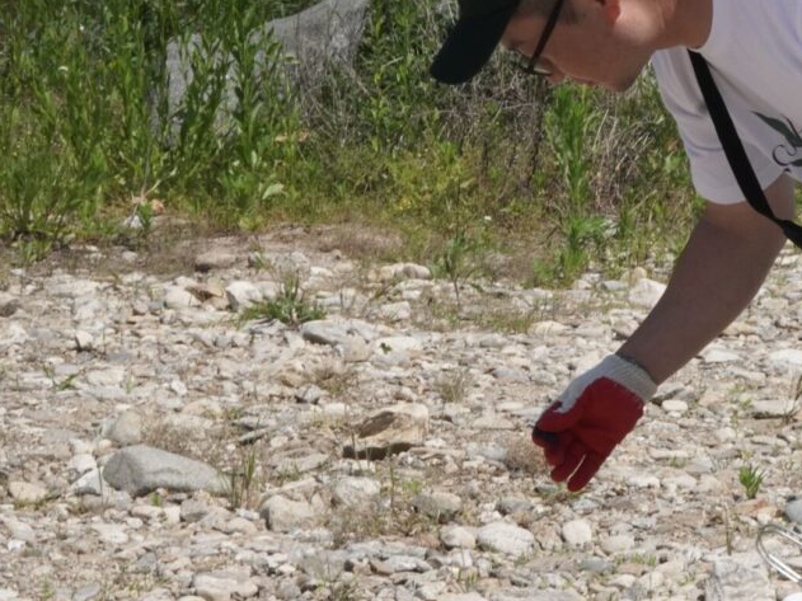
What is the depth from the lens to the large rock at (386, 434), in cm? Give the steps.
Opposite edges: (343, 451), (429, 419)
True size parallel to the image plane ≈ 23.0 cm
Size in pixels = √((429 - 343)² + (451 - 419)²) = 92 px
Focal length ≈ 4230 px
Distance = focal length × true size / size in pixels = 4230 × 23.0 / 92 = 1057.5 cm
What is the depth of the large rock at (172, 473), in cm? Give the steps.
Opposite edges: (103, 479), (221, 474)
True size parallel to the image plane ≈ 27.9 cm
Size in pixels = √((221 - 103)² + (479 - 474)²) = 118 px
Distance = focal length × true size / size in pixels = 4230 × 27.9 / 118 = 1000.1 cm
